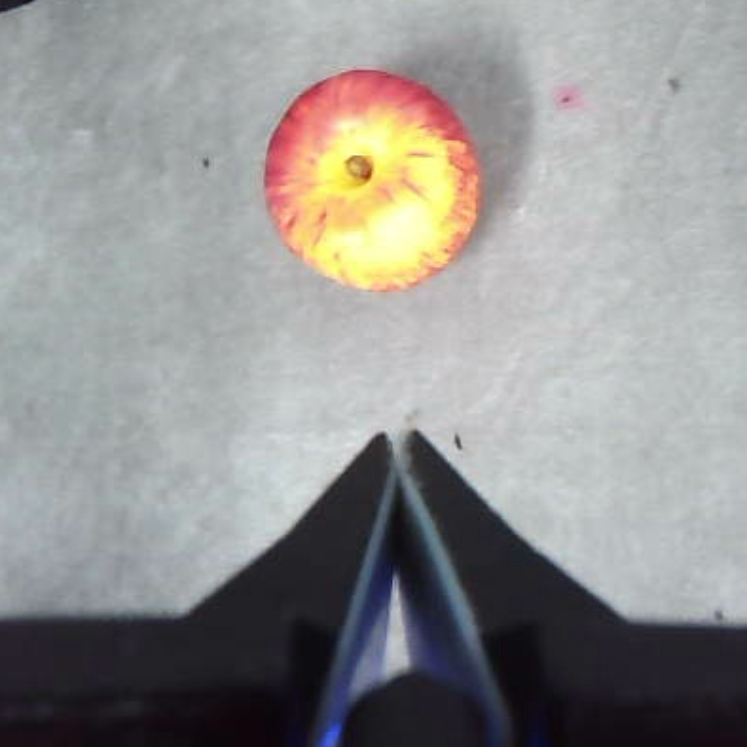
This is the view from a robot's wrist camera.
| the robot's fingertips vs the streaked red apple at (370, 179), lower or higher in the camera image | lower |
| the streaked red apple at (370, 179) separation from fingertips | 155 millimetres |
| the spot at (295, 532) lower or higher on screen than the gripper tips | lower |
